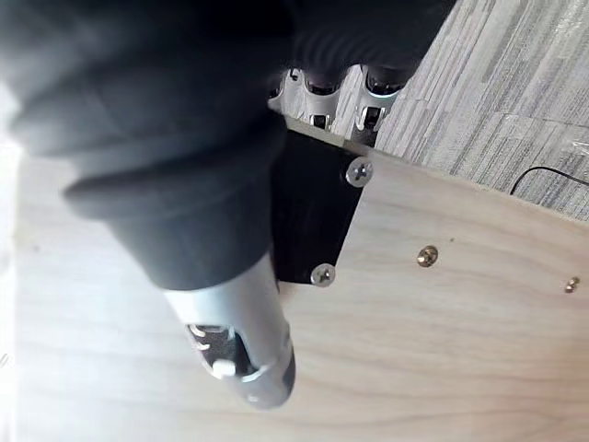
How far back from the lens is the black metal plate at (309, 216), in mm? 90 millimeters or so.
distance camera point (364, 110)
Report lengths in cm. About 13 centimeters.
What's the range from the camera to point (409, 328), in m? Looks like 0.12 meters.
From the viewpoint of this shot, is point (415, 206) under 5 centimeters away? no
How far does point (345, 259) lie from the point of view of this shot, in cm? Estimated at 10 centimeters.
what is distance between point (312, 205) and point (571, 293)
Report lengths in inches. Around 6 inches, point to point.
